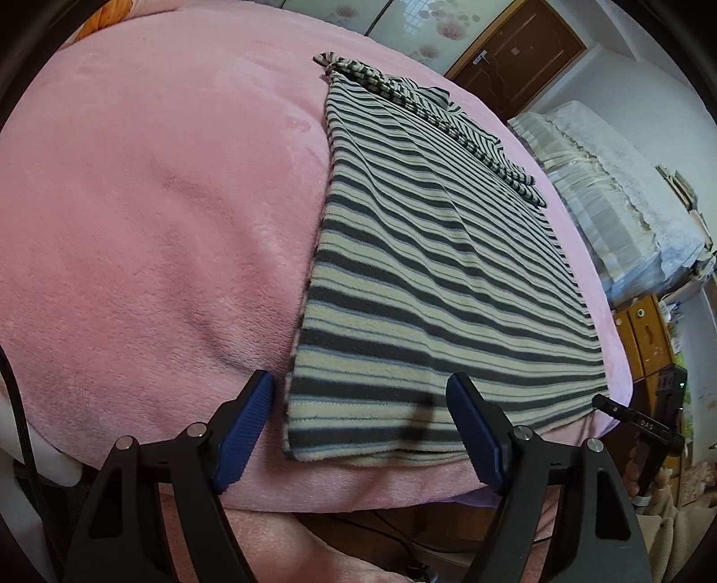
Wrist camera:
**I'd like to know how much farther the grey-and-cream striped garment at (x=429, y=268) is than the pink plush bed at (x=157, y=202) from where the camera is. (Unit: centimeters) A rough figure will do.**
approximately 7 cm

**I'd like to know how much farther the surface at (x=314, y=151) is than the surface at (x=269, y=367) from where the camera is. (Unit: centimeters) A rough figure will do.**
approximately 6 cm

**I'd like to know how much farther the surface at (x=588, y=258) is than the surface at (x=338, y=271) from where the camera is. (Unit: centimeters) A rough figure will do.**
approximately 40 cm

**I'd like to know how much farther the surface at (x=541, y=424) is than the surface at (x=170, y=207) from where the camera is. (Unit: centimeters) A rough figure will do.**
approximately 7 cm

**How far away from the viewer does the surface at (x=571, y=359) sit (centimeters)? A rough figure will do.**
approximately 23 cm

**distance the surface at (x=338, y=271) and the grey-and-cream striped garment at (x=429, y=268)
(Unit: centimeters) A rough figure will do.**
approximately 7 cm

